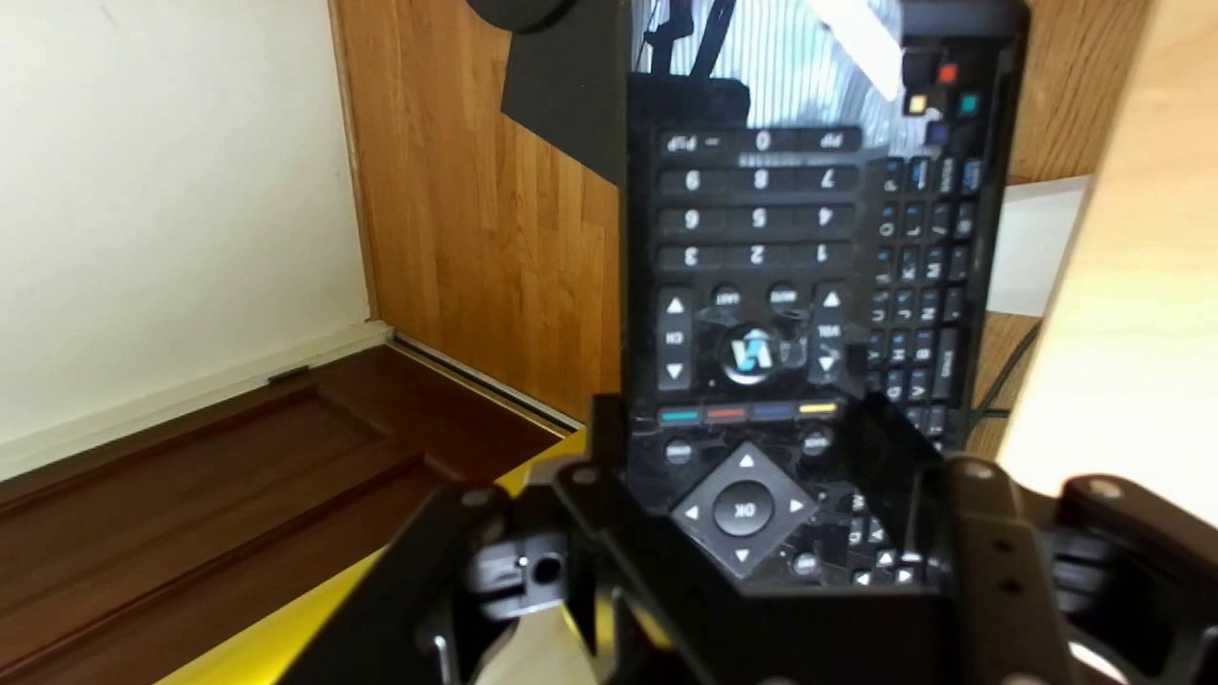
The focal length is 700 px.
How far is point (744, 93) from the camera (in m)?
0.139
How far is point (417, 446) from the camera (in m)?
1.564
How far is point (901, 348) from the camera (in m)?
0.158
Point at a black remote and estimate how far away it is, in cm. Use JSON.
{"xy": [822, 110], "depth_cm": 14.2}
